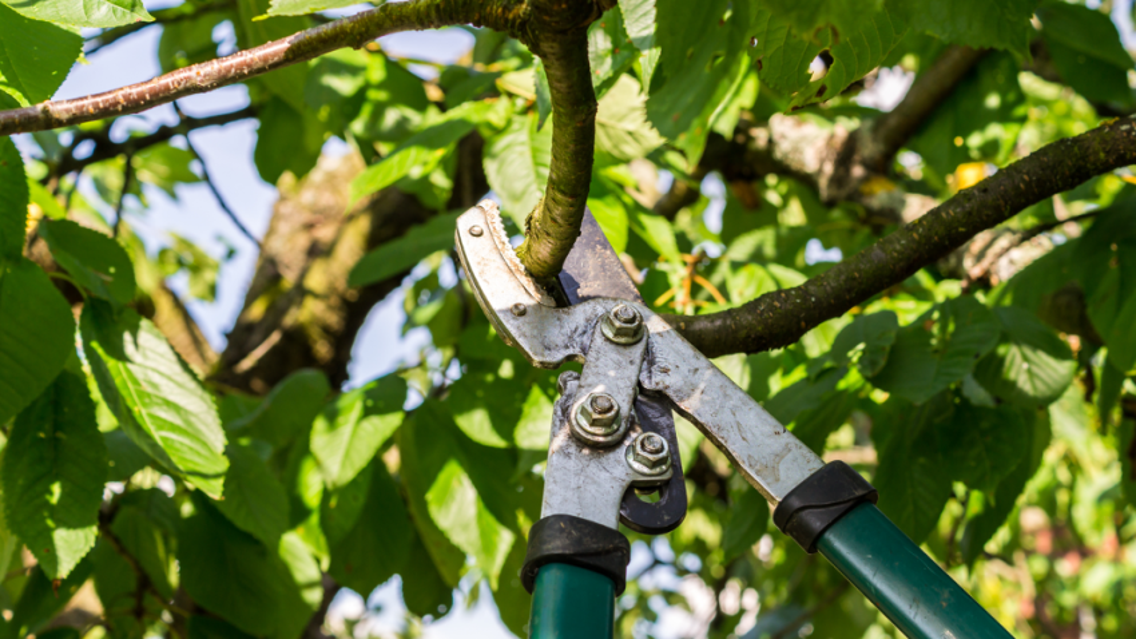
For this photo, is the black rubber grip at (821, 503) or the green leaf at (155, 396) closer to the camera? It looks like the black rubber grip is nearer.
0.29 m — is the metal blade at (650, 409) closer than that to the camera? no
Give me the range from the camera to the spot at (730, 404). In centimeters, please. The spot at (730, 404) sits about 41.4 cm away.
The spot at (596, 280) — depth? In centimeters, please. The spot at (596, 280) sits about 45.5 cm away.
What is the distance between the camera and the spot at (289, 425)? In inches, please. 27.6 in, roughly.
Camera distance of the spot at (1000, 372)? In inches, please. Around 22.7 in.
